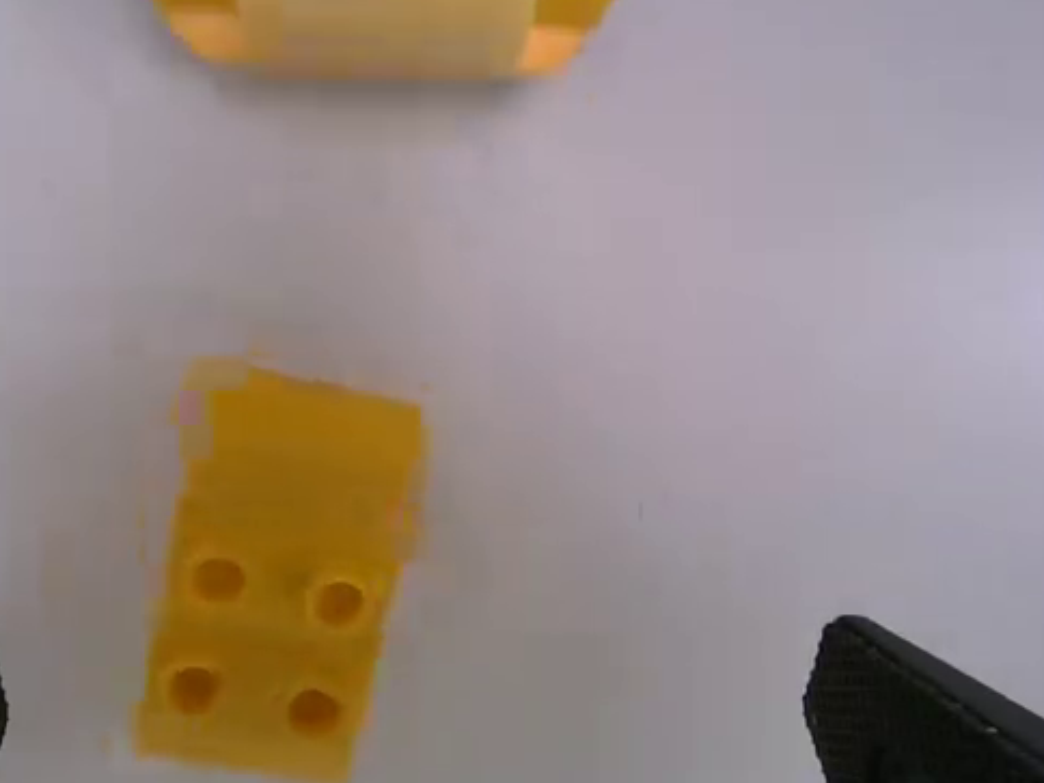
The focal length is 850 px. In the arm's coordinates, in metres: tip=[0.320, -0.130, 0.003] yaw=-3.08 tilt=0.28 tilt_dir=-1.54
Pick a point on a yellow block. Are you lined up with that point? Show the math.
Yellow block: pixel (279, 570)
Where the gripper would land: (407, 598)
Offset right in the image ≈ -0.017 m
Offset up in the image ≈ 0.005 m
Image right, in the arm's axes = (cos(yaw), sin(yaw)) = (cos(-3.08), sin(-3.08)) = (-0.998, -0.062)
Image up, in the arm's axes = (-sin(yaw), cos(yaw)) = (0.062, -0.998)
Move = offset right · image right + offset up · image up = -0.017 · (-0.998, -0.062) + 0.005 · (0.062, -0.998) = (0.017, -0.004) m
Goal = tip + move = (0.320, -0.130) + (0.017, -0.004) = (0.337, -0.134) m
Distance to move = √(0.017² + (-0.004)²) = 0.017 m
Lined up (within 0.02 m)? 0.017 < 0.02, so yes
